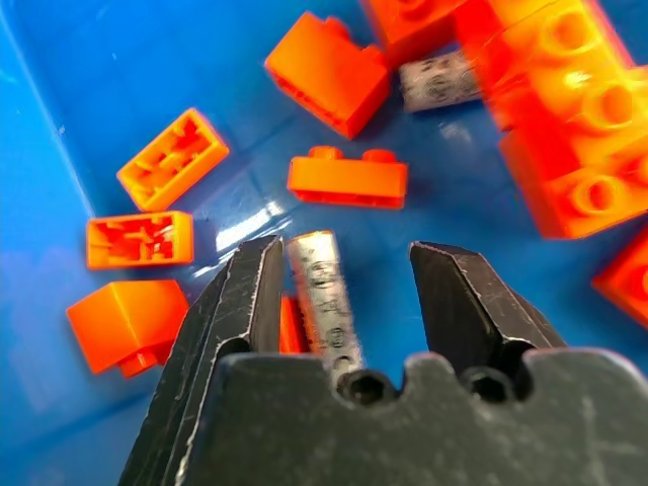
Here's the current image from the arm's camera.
Find the distance between the battery located at (325, 299) and the spot at pixel (125, 303). Measure in millimetres. Answer in a sentence.
Measured in 3D, the distance from the battery located at (325, 299) to the spot at pixel (125, 303) is 49 mm.

What's the depth of the battery located at (325, 299) in this frame? Measure in millimetres. Answer in a sentence.
The distance from the camera to the battery located at (325, 299) is 104 mm.

From where this photo was taken, how far away is the spot at pixel (448, 321)? Measure in millimetres. Answer in a sentence.
By my estimate, the spot at pixel (448, 321) is 86 mm from the camera.

please estimate depth for the spot at pixel (394, 235)
Measure in millimetres. Answer in a sentence.
The spot at pixel (394, 235) appears at a camera distance of 114 mm.

Estimate the real-world distance between the spot at pixel (404, 155) and the spot at pixel (81, 368). Measure in millimetres. Answer in a sentence.
Between the spot at pixel (404, 155) and the spot at pixel (81, 368), the distance is 103 mm.

Ranking the spot at pixel (630, 138) and the spot at pixel (413, 19) by distance from the camera, which comes out farther? Answer in a sentence.
Between the spot at pixel (413, 19) and the spot at pixel (630, 138), the one that lies farther from the camera is the spot at pixel (413, 19).

Kindly provide the distance between the spot at pixel (394, 235) and the spot at pixel (448, 321). Measure in millimetres. Answer in a sentence.
The real-world distance between the spot at pixel (394, 235) and the spot at pixel (448, 321) is approximately 35 mm.

